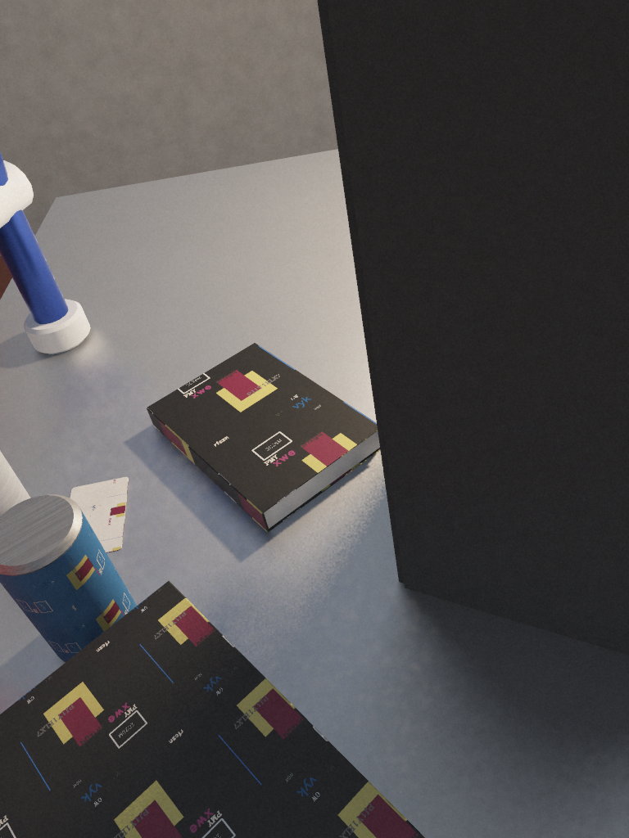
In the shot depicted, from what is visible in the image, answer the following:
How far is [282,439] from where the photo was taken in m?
0.633

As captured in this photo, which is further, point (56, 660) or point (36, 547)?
point (56, 660)

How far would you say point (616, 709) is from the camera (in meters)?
0.441

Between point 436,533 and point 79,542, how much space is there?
0.761 feet

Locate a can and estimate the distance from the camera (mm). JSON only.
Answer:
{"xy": [60, 573], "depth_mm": 455}

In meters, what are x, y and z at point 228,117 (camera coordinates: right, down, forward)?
(-0.319, -1.115, 2.641)

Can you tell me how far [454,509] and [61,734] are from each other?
0.272 meters

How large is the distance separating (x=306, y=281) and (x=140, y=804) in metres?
0.615

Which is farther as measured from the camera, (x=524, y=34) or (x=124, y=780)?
(x=124, y=780)

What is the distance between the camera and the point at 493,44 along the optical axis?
256 mm

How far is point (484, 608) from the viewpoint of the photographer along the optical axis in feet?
1.646

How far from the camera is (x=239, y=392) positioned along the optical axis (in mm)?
691

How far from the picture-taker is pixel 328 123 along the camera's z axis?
8.981 ft

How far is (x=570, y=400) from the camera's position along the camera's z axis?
1.139 ft

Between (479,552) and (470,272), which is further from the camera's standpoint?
(479,552)

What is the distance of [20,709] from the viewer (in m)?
0.442

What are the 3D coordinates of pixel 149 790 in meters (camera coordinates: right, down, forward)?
(-0.091, 0.204, 0.394)

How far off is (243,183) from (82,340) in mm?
415
